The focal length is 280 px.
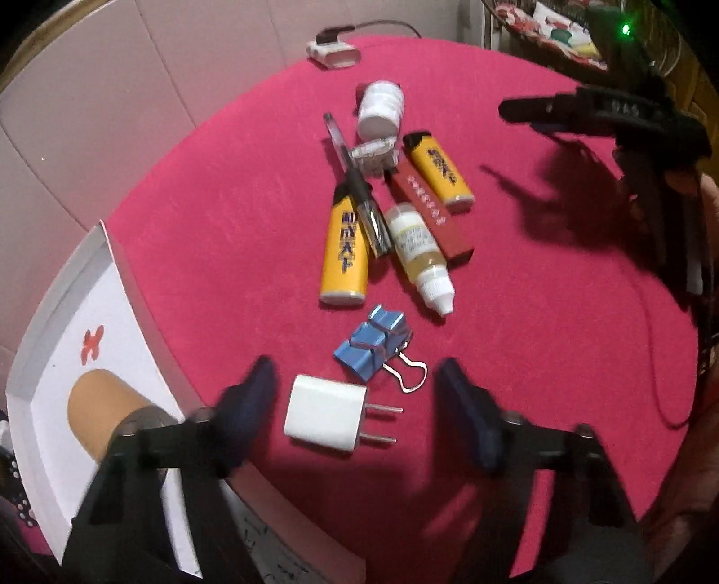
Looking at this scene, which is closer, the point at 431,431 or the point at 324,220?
the point at 431,431

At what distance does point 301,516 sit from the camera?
0.299 feet

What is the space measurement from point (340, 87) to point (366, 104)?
13.5cm

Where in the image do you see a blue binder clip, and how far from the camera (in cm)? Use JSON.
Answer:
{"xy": [374, 348], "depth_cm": 11.3}

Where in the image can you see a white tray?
[130, 289]

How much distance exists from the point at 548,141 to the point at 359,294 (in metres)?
0.24

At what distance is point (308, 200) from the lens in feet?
0.58

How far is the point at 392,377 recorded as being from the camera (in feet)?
0.40

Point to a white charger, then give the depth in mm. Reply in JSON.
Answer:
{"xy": [325, 416], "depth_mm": 95}

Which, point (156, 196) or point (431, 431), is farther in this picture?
point (156, 196)

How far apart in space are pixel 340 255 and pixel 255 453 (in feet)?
0.35

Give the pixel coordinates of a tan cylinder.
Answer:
(101,404)

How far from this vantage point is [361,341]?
119 mm

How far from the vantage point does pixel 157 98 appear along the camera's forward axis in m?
0.20

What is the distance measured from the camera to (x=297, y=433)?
0.09 m

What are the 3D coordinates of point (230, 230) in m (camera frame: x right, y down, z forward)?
(-0.087, -0.045, 0.176)

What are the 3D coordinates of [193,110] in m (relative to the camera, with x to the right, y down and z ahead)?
(-0.214, -0.244, 0.259)

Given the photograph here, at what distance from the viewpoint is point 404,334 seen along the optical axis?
123 millimetres

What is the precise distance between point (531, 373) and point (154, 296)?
0.24 meters

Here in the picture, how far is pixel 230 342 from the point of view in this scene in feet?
0.46

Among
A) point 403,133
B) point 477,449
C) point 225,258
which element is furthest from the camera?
point 403,133
